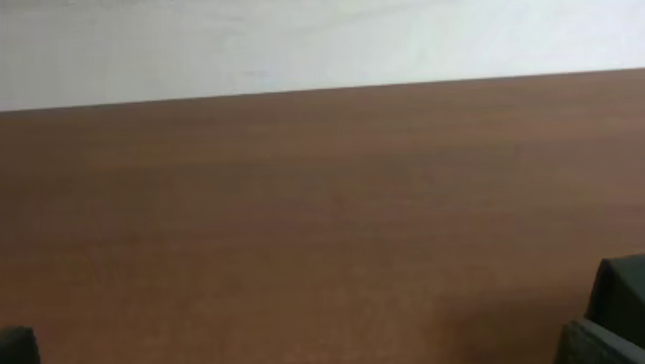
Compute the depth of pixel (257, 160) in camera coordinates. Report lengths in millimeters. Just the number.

494

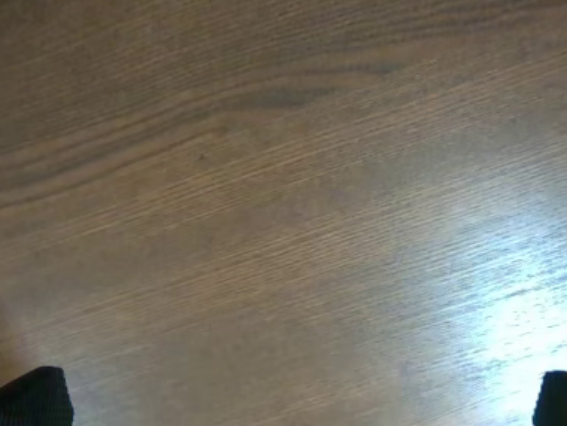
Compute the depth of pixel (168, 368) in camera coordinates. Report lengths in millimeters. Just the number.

302

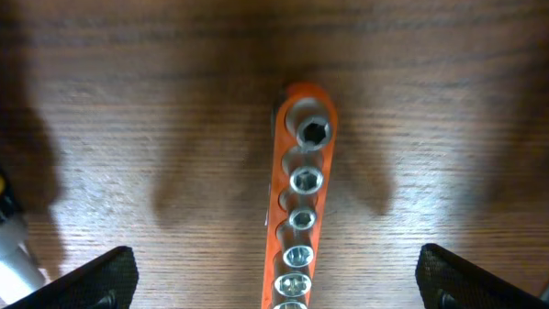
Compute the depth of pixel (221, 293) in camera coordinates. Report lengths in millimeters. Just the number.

122

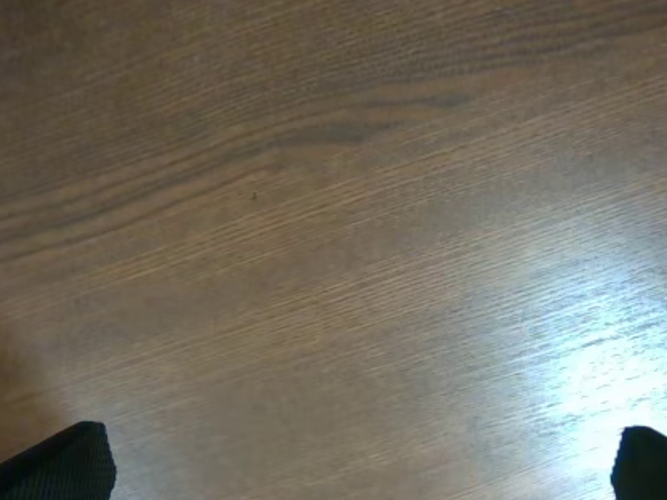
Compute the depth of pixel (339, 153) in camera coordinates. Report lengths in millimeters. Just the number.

267

